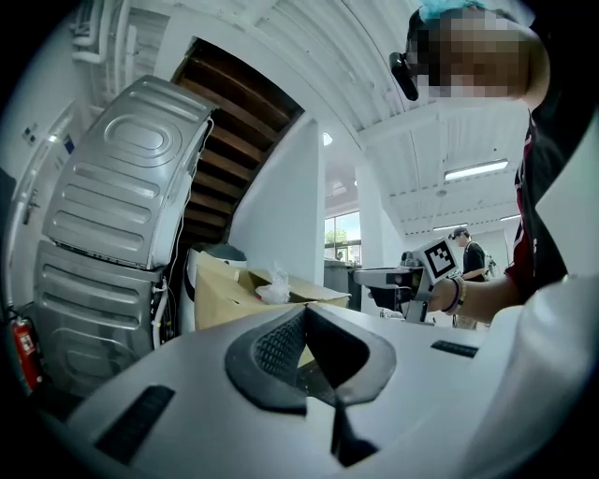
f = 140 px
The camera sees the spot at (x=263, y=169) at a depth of 185 cm.
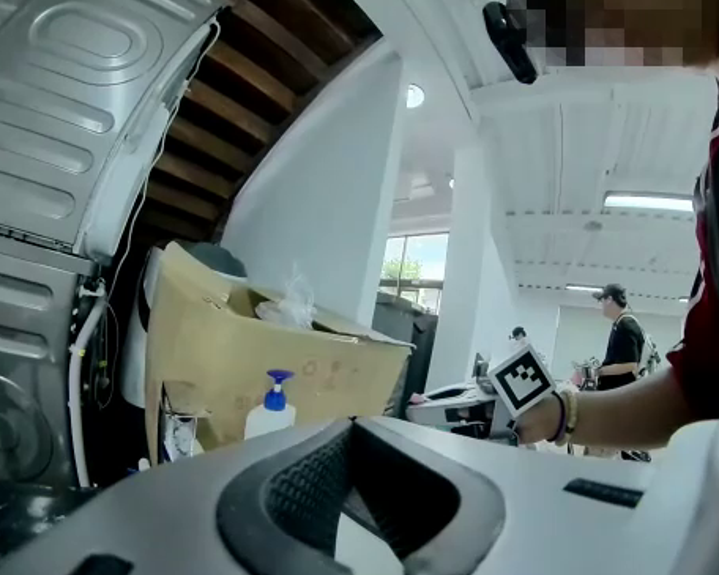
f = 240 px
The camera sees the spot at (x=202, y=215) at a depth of 173 cm.
